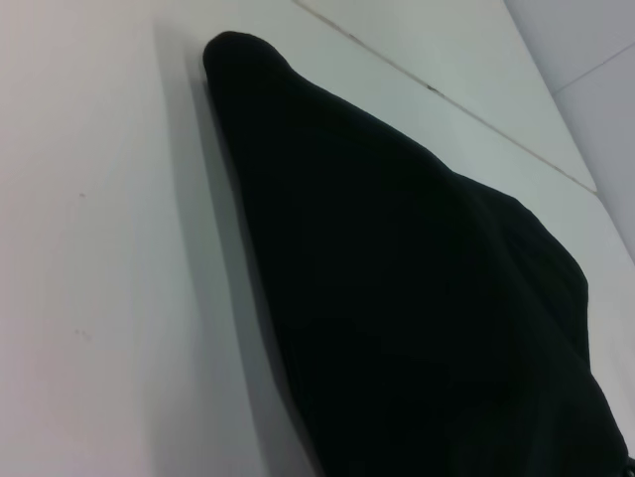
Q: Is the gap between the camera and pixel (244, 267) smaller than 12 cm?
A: No.
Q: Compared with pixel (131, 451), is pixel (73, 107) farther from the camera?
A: Yes.
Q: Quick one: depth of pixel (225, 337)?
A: 20.5 cm.
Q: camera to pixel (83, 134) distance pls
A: 20.1 cm.
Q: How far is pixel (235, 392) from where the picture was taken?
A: 19.7 cm.
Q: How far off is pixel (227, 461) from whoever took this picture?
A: 18.2 cm.
